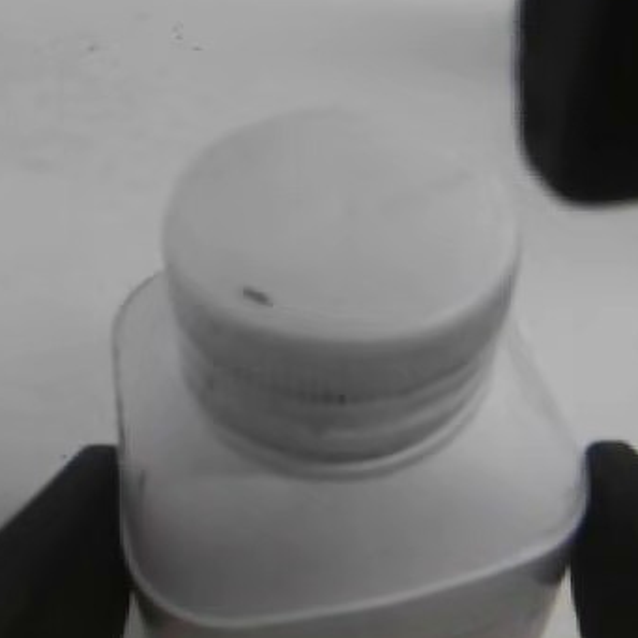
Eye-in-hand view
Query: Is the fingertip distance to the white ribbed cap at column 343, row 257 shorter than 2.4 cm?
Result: No.
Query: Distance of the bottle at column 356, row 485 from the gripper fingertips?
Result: 2.2 cm.
